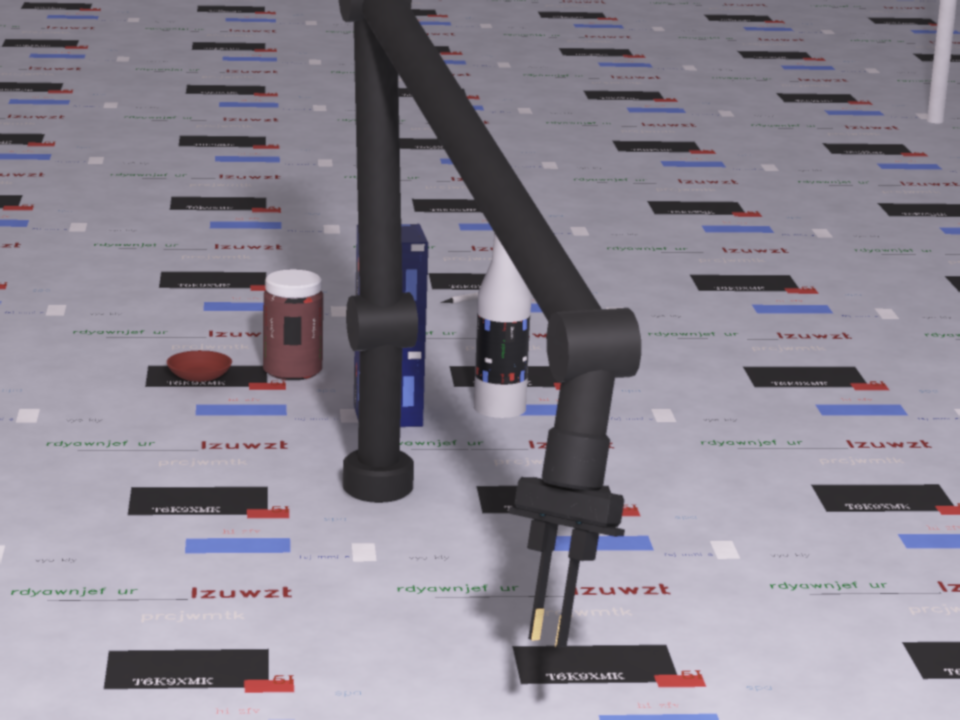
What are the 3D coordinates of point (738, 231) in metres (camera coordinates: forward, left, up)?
(3.217, -0.377, 0.188)

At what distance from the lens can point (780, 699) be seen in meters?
1.91

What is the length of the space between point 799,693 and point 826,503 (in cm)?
42.0

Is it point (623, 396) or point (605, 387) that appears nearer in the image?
point (605, 387)

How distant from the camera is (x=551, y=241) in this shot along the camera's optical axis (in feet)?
6.01

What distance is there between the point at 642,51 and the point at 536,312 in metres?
1.62

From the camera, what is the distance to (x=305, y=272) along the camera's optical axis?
8.493 ft

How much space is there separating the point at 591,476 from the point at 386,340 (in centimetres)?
51.1

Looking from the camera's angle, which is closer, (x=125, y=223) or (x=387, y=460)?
(x=387, y=460)

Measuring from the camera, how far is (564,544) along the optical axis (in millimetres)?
2185

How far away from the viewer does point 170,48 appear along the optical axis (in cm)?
422.0

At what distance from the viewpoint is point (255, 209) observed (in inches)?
127.27

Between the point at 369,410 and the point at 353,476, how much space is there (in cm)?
7.2

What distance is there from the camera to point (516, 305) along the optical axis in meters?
2.45

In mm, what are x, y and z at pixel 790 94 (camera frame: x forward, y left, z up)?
(4049, -570, 488)

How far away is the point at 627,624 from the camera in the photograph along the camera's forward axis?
2028 millimetres

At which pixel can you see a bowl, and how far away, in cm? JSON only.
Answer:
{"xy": [199, 365], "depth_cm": 260.4}

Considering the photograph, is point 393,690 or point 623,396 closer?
point 393,690

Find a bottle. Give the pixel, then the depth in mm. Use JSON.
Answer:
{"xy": [502, 339], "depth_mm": 2464}
